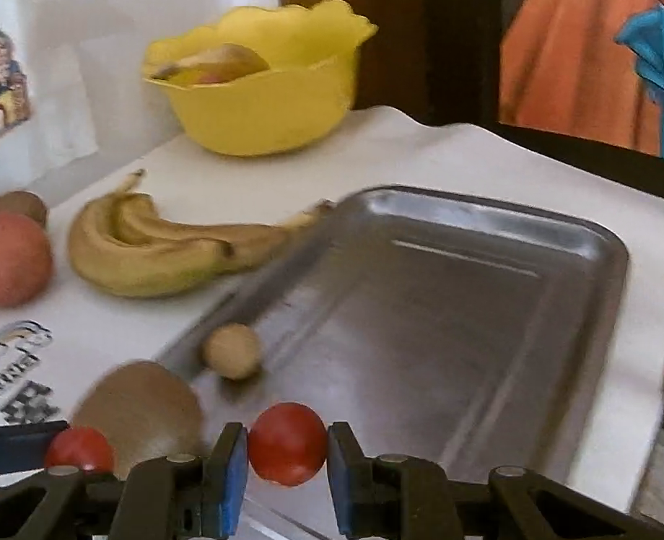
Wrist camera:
Question: If I'm looking through this camera, how far away is the spot at [478, 335]?
Answer: Approximately 281mm.

Question: How far into the scene is the small round tan fruit located at [234, 349], counting from the camera?
Answer: Approximately 262mm.

Question: Roughly how far is the spot at [268, 51] from the brown kiwi located at [141, 413] in the actual scene?
Answer: Approximately 452mm.

